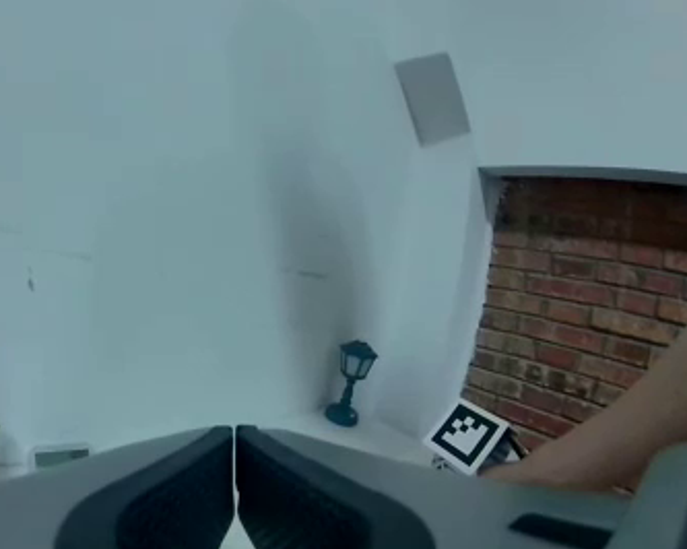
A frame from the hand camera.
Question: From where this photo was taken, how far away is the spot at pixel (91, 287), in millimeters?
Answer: Around 296 millimeters.

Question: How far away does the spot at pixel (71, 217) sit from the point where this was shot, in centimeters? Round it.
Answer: About 27 centimeters from the camera.

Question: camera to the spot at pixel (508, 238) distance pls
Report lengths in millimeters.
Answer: It's 963 millimeters away.

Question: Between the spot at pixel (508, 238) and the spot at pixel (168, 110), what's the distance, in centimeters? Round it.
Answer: They're about 96 centimeters apart.

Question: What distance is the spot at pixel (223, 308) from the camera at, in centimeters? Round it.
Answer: About 46 centimeters.

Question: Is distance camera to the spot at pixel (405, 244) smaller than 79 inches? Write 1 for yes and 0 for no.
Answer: 1

